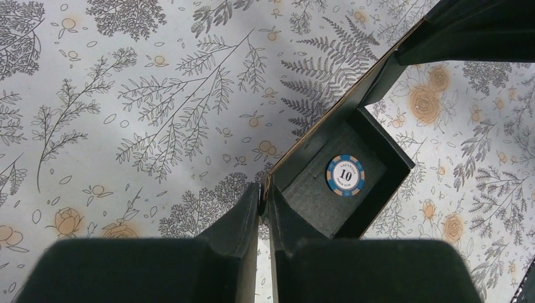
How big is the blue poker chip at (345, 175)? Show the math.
Physical size: about 4.0 cm
Edges: (345, 154), (345, 196)
Apparent size = 196 - 154 = 42 px
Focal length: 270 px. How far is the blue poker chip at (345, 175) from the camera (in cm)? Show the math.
Depth = focal length * physical size / apparent size = 270 * 4.0 / 42 = 25.7 cm
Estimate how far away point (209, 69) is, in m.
0.24
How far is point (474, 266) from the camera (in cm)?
30.0
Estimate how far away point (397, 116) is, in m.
0.29
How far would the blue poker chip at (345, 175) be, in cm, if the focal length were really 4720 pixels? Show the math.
Depth = focal length * physical size / apparent size = 4720 * 4.0 / 42 = 449.5 cm
